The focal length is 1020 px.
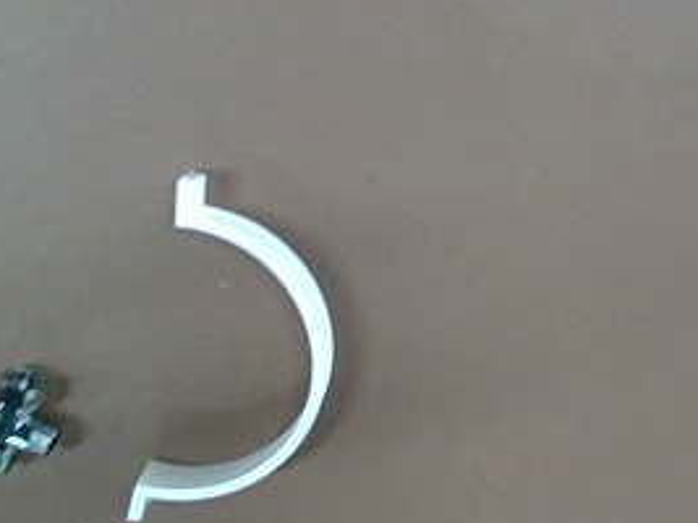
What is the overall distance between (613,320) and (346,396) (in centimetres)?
15.3

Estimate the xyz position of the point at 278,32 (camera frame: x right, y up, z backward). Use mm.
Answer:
(-36, 119, -529)

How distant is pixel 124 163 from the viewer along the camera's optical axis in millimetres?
558

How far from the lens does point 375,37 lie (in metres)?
0.523

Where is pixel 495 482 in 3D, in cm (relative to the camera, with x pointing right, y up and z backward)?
(8.3, -12.4, -57.6)

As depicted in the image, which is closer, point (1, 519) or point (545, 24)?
point (545, 24)

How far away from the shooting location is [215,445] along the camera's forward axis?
1.941 ft

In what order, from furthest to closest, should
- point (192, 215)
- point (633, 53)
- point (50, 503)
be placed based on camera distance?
point (50, 503) > point (192, 215) > point (633, 53)

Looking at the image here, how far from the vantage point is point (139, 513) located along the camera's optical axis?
60.2cm

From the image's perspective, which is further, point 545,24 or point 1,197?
point 1,197

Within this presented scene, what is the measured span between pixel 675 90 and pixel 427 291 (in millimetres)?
171

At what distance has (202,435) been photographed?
59.1 cm

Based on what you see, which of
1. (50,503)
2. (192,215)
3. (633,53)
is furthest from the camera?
(50,503)

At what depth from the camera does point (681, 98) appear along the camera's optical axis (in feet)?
1.670

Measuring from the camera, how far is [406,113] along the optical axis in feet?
1.742

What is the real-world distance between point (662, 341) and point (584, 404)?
5.6 cm

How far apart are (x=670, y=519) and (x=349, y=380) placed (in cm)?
19.8

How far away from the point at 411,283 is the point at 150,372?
0.153 metres

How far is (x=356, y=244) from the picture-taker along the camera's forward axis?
55.2 cm

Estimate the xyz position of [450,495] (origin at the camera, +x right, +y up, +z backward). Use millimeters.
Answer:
(59, -131, -582)

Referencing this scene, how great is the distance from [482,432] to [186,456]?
0.166m

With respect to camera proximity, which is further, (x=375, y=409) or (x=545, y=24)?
(x=375, y=409)

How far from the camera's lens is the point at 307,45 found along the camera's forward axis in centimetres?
52.9
